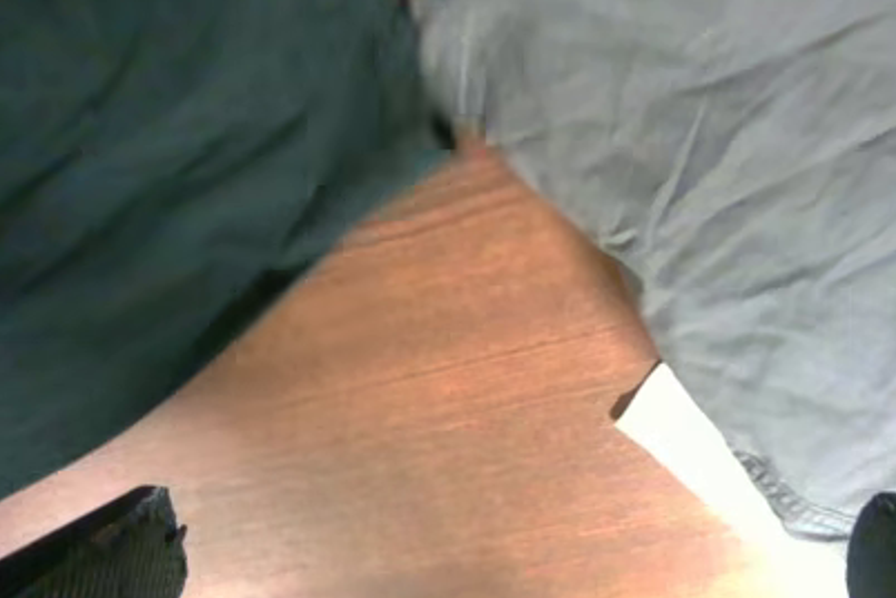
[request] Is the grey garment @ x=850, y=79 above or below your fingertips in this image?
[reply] above
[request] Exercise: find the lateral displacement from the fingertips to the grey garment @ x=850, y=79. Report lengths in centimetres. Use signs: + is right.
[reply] 13.5
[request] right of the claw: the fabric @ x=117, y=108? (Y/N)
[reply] N
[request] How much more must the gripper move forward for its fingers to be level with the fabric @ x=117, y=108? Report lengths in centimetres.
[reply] 27.8
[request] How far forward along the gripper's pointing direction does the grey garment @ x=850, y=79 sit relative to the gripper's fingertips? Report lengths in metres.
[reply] 0.228
